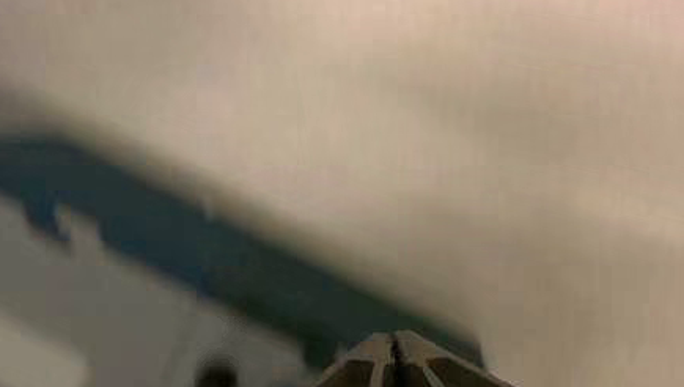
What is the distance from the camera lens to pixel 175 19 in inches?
11.48

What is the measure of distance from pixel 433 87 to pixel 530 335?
0.113 metres

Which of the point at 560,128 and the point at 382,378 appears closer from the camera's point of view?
the point at 382,378

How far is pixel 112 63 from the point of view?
0.296 m

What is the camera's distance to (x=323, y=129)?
286 mm

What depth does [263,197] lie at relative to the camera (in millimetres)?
291

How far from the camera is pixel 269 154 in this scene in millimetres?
290

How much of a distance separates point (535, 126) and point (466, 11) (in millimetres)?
55

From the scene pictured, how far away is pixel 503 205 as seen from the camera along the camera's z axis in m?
0.279

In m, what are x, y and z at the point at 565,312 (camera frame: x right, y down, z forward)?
(0.095, 0.051, 0.279)

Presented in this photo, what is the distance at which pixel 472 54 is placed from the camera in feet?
0.910

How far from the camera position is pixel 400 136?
0.283m

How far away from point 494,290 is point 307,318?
0.268ft

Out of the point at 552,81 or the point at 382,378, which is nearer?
the point at 382,378

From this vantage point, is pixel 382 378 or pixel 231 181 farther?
pixel 231 181

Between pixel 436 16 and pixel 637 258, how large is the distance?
0.130 metres

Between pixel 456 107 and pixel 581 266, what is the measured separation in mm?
84

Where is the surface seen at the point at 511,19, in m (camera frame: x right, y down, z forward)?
(0.069, -0.070, 0.275)

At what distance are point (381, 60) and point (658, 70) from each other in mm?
112

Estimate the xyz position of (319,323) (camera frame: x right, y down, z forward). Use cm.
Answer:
(-0.9, 5.7, 29.0)

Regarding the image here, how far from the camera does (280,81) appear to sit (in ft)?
0.943
